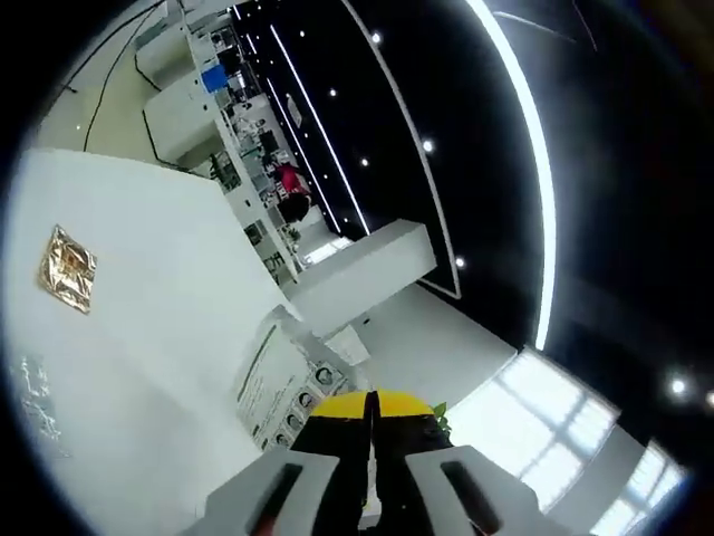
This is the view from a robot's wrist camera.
Q: Would you say pixel [411, 424] lies more than 0.2 m from where the camera is? Answer yes or no.
A: no
Q: Can you tell how far pixel [488, 439] is from the camera? (Unit: meters) Tell me briefly.
A: In camera coordinates, pixel [488, 439] has a depth of 1.67 m.
Q: Find the distance between pixel [433, 396] and the camera. (Unit: meters) Tell me briefly.
A: The distance between the lens and pixel [433, 396] is 2.33 m.
Q: From this vantage point, how far off is pixel [221, 354]? (Unit: meters) Tell me briefly.
A: The camera sees pixel [221, 354] at a depth of 0.26 m.
Q: Is pixel [375, 251] set back farther from the camera than pixel [484, 144]? Answer yes or no.
A: yes
Q: i need the depth for pixel [515, 230]
(Unit: meters) Tell me briefly.
A: The distance from the camera to pixel [515, 230] is 2.11 m.
Q: Please determine how far apart pixel [515, 230] and pixel [411, 424] are. (Unit: meters) Tell me briefly.
A: The estimated distance from pixel [411, 424] to pixel [515, 230] is 2.64 m.
